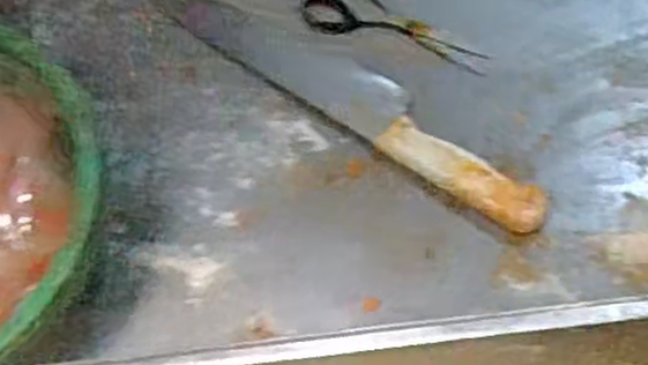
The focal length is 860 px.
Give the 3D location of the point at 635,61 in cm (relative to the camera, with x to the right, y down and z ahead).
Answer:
(24.5, -9.5, 65.4)

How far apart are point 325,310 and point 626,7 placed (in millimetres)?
340

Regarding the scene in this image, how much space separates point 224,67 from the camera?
71.5cm

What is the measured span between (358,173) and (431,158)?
6.0 cm

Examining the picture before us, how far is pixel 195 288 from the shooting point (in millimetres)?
644

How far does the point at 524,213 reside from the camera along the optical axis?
23.60 inches

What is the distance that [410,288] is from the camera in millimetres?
613

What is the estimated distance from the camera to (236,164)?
2.211 ft

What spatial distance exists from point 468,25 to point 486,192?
0.168 metres

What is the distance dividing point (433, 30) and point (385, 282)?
219 mm

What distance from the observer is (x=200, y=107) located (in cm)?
70.1

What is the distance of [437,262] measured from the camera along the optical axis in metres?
0.619

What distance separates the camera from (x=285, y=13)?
727mm

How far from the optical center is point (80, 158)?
604 millimetres

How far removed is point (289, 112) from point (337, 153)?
5.8cm

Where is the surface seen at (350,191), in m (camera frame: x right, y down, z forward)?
(0.021, 0.007, 0.639)

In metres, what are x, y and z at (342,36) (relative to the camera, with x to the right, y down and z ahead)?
(0.017, -0.119, 0.710)

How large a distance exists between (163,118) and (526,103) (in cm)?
28.6
